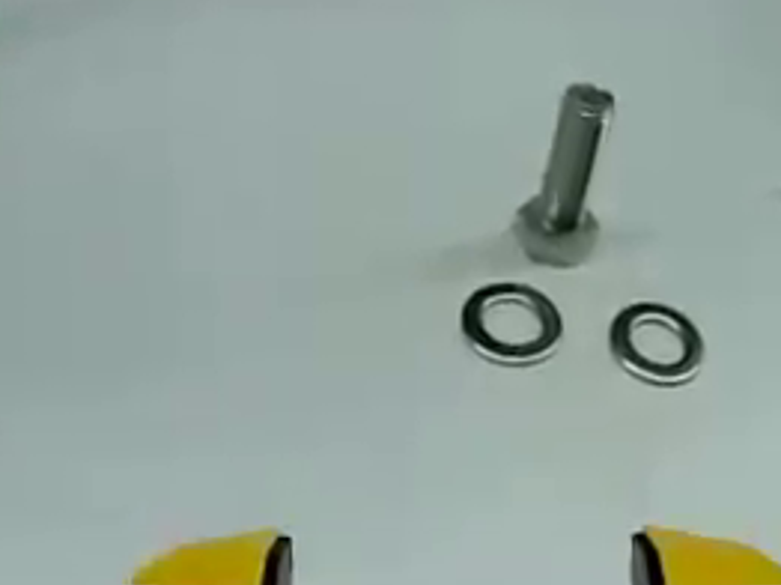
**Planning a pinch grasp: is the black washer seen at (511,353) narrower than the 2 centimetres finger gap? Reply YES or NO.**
NO

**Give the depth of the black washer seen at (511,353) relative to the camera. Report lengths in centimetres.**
About 21.4 centimetres from the camera.

